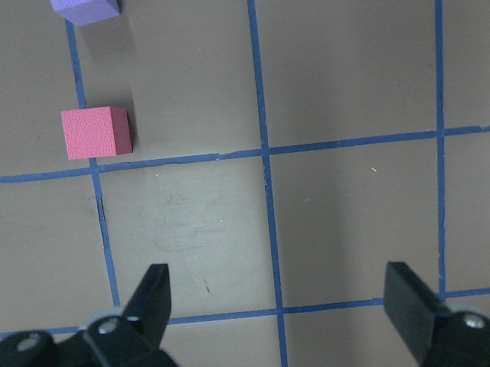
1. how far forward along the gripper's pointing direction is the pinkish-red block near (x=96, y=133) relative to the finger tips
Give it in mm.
roughly 282 mm
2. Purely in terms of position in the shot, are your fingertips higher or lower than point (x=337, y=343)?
higher
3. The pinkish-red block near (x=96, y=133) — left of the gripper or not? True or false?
true
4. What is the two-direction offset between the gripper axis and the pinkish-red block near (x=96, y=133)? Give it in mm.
205 mm left and 40 mm up
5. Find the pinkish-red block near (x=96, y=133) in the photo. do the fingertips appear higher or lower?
lower
